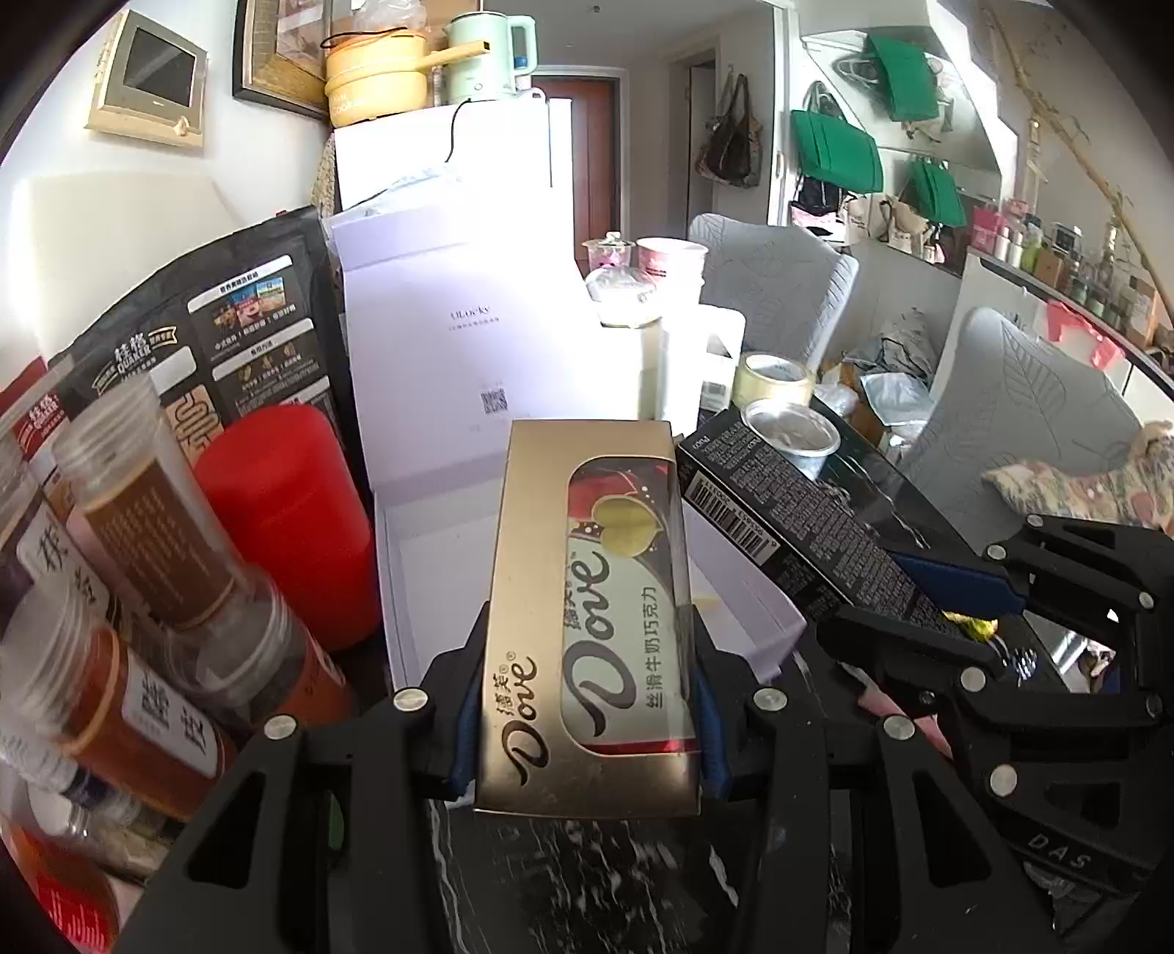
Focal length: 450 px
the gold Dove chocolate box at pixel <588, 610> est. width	43 mm.
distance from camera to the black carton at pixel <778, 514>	115 mm.
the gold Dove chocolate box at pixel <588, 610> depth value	91 mm.
